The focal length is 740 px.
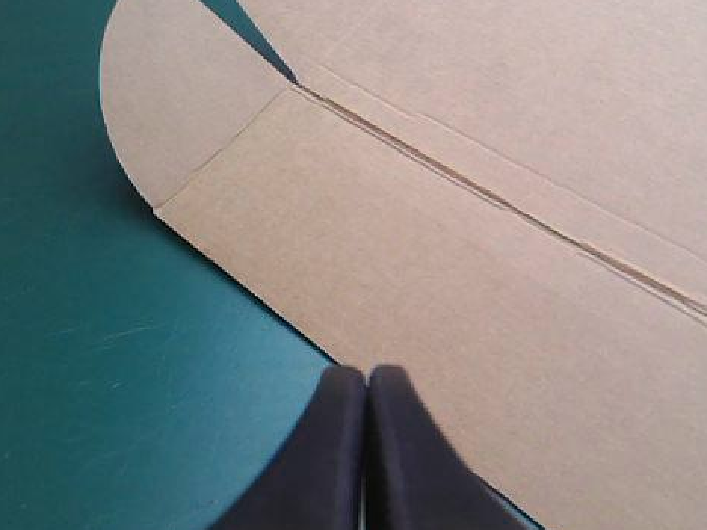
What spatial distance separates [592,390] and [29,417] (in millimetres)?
213

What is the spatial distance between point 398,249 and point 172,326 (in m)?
0.103

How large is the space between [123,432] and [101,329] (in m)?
0.052

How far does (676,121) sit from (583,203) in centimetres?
6.0

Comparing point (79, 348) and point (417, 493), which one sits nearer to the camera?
point (417, 493)

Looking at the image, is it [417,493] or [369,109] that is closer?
[417,493]

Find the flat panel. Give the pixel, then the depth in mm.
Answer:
(509, 228), 332 mm

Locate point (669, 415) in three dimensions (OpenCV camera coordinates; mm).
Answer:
(116, 55, 279)

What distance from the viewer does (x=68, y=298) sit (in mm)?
332

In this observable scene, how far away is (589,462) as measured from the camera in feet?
0.886

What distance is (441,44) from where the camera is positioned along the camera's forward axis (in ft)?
1.278

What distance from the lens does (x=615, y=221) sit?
32.6 centimetres

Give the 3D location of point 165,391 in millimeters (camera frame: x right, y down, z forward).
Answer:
(-74, 50, 300)

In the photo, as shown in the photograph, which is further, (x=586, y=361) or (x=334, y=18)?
(x=334, y=18)

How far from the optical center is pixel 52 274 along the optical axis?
342 millimetres

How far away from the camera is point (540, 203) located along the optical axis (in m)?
0.337

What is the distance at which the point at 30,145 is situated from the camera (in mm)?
390

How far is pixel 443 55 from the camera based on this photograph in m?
0.386
